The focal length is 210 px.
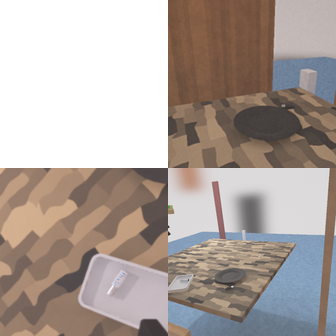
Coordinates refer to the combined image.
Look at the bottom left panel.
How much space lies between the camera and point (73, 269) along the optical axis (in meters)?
0.418

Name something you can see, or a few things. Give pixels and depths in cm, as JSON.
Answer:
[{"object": "tray", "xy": [134, 292], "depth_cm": 38.3}, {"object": "battery", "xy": [117, 283], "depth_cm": 37.8}]

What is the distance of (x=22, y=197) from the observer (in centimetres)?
46.7

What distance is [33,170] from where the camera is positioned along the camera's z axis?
1.533 feet

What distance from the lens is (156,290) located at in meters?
0.375

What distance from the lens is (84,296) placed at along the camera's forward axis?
403 mm
